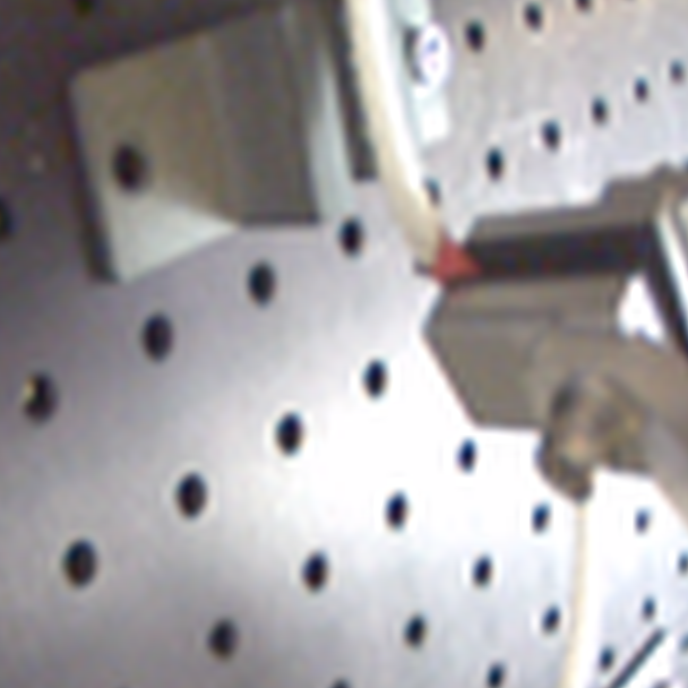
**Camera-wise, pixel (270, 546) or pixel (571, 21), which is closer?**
pixel (270, 546)

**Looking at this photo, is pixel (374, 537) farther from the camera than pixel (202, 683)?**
yes

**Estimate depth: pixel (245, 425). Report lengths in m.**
0.181 metres

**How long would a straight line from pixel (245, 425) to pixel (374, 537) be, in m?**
0.042 metres

